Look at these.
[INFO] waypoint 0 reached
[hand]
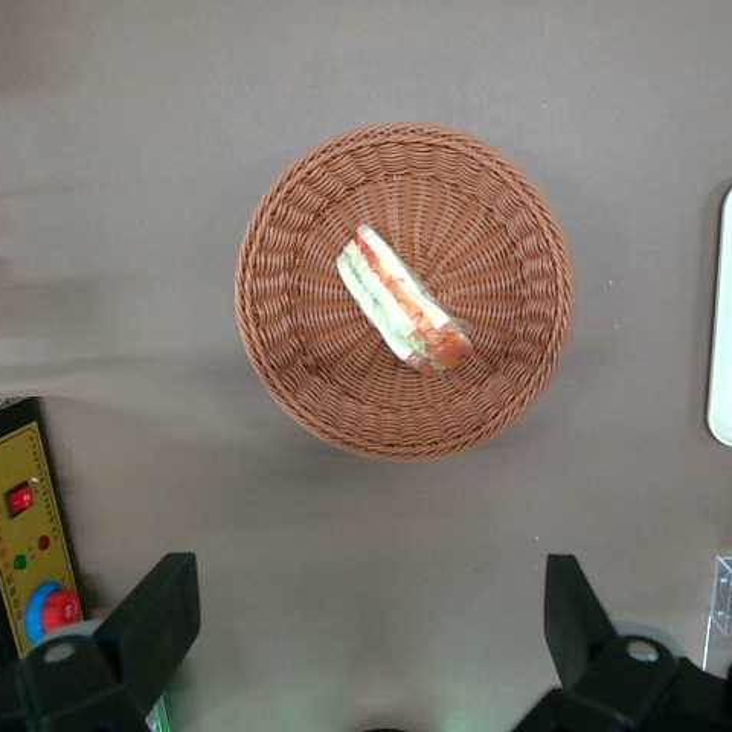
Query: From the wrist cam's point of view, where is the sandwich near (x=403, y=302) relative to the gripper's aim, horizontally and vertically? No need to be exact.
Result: Right by 0 inches, then up by 2 inches.
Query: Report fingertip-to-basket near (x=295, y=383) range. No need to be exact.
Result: About 16 inches.
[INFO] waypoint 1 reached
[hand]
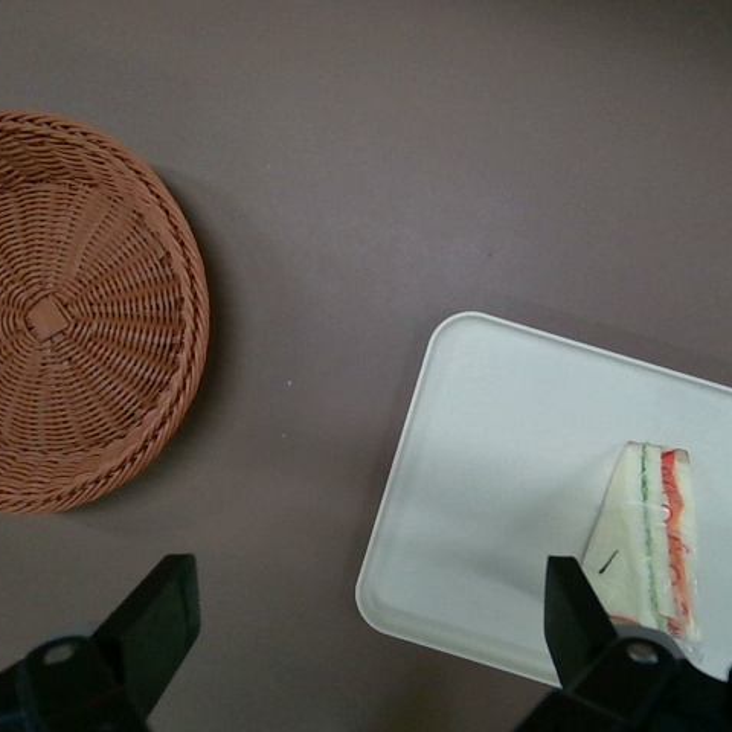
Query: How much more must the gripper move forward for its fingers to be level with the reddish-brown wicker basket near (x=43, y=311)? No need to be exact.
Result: About 13 inches.
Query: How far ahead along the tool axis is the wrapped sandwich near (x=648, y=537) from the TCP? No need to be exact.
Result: About 9 inches.
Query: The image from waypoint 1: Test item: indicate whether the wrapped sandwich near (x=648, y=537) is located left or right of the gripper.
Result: Right.
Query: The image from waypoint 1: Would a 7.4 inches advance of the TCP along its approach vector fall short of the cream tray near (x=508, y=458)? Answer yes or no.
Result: Yes.
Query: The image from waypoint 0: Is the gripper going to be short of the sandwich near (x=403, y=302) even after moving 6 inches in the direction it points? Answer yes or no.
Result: Yes.
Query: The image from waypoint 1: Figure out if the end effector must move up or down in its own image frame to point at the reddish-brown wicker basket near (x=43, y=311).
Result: Up.
